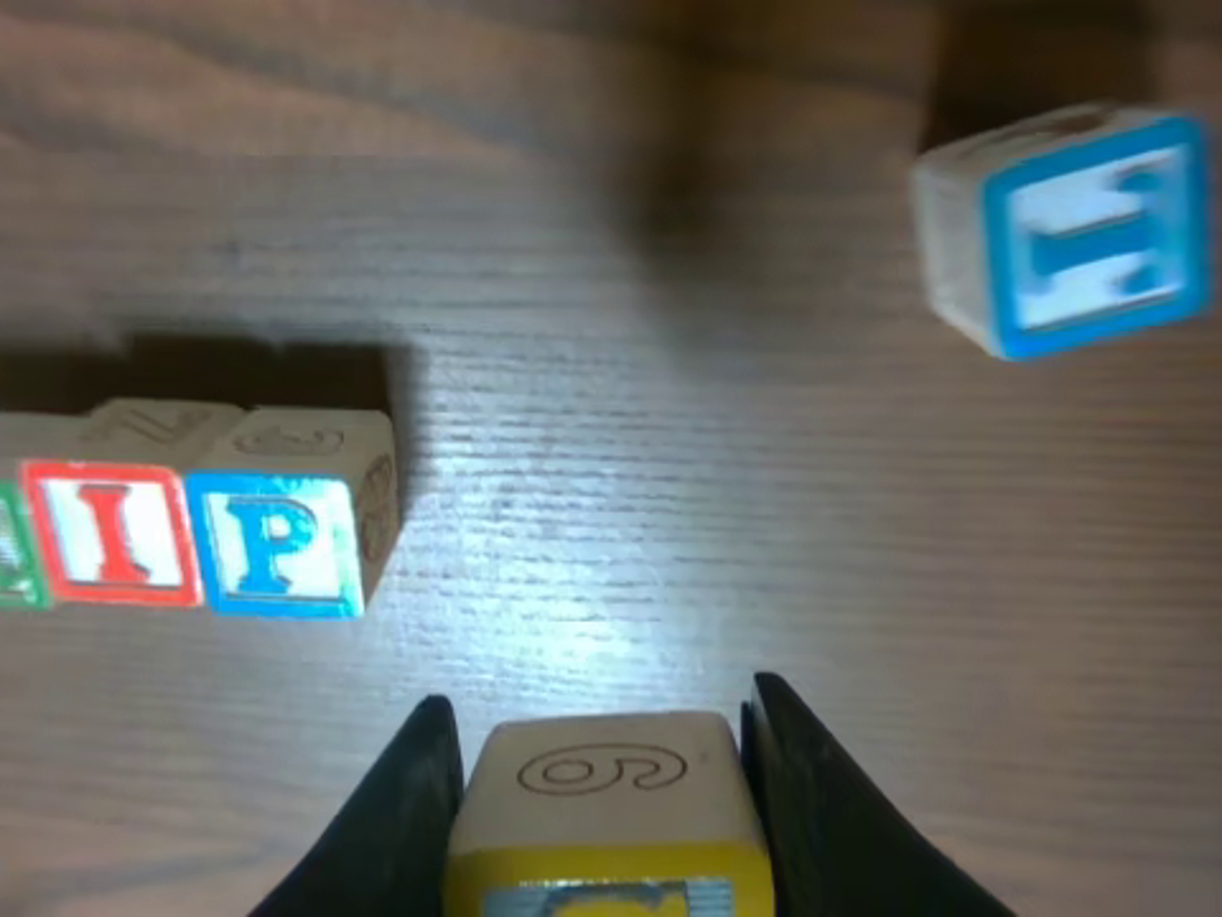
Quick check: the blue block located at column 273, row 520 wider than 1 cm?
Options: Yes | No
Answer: Yes
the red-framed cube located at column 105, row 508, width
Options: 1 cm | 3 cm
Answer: 3 cm
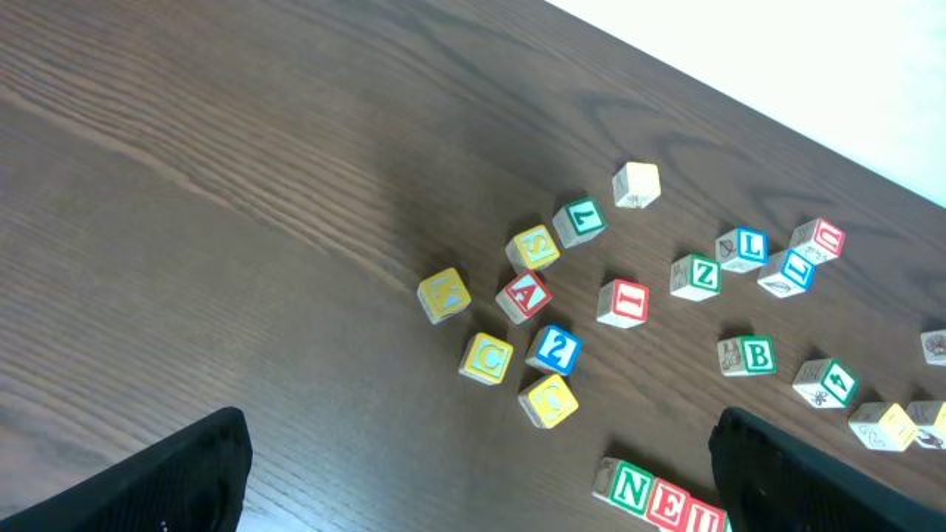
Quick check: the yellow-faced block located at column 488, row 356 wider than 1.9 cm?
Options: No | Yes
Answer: Yes
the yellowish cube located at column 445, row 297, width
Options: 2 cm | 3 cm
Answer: 3 cm
